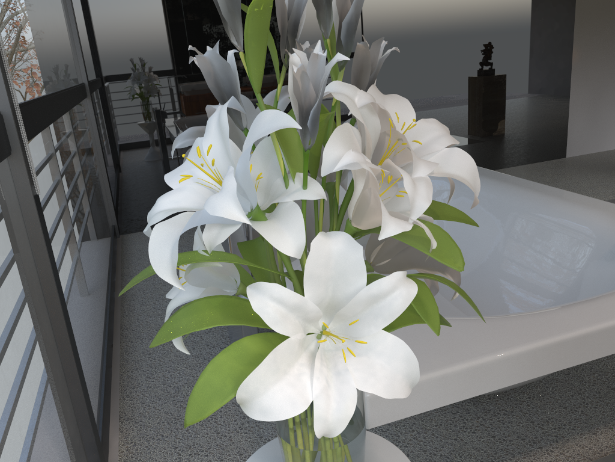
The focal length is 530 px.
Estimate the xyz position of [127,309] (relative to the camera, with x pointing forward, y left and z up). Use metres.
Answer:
(2.67, 0.91, -0.42)

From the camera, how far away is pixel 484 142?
183 inches

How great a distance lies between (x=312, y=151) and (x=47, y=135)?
8.09ft

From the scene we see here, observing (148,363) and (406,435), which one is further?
(148,363)

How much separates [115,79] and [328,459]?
11.1 feet

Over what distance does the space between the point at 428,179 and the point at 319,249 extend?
15 centimetres

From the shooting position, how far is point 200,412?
0.56 meters

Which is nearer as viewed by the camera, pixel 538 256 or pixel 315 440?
pixel 315 440

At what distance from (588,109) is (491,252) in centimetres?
335

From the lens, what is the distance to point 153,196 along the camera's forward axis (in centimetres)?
388

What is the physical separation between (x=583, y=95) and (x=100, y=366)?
15.1 feet

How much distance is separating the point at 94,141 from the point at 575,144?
4.38 meters

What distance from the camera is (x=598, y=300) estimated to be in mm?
1305

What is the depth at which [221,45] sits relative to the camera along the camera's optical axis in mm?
3749

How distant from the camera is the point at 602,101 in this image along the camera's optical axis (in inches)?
194

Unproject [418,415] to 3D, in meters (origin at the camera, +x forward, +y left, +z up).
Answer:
(1.72, -0.36, -0.61)

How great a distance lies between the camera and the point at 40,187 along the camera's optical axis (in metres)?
1.61

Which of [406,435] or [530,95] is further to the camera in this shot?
[530,95]

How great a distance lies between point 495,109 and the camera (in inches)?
181

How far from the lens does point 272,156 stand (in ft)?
2.13

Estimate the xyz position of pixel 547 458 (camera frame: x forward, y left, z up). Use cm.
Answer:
(150, -68, -65)

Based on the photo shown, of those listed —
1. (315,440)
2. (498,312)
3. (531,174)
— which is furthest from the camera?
(531,174)

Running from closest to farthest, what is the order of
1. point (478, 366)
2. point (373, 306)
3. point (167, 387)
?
1. point (373, 306)
2. point (478, 366)
3. point (167, 387)
